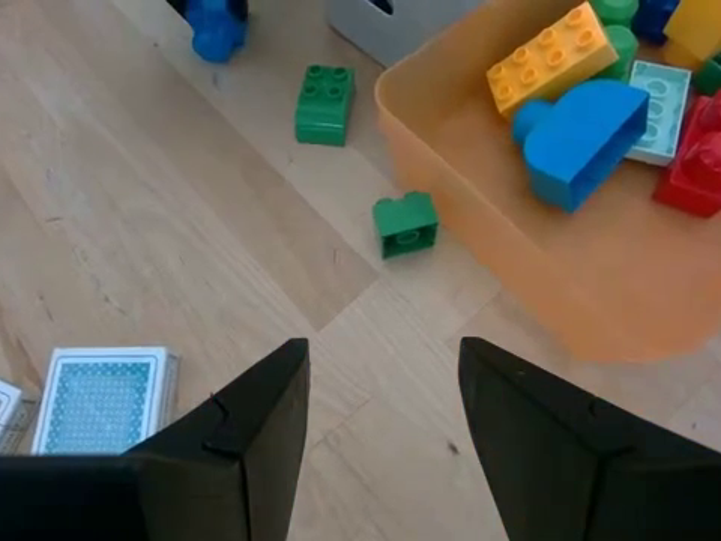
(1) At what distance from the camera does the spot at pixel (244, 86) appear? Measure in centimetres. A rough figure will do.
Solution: The camera is 34 cm from the spot at pixel (244, 86).
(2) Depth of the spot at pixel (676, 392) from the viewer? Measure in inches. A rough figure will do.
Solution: Roughly 10 in.
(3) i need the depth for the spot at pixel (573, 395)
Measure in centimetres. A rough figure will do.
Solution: Roughly 8 cm.
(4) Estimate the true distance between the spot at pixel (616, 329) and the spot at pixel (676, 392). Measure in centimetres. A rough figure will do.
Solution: The distance is about 7 cm.
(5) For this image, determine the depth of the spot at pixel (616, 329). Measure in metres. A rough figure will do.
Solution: Looks like 0.20 m.
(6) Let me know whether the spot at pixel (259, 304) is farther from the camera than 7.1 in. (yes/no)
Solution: yes
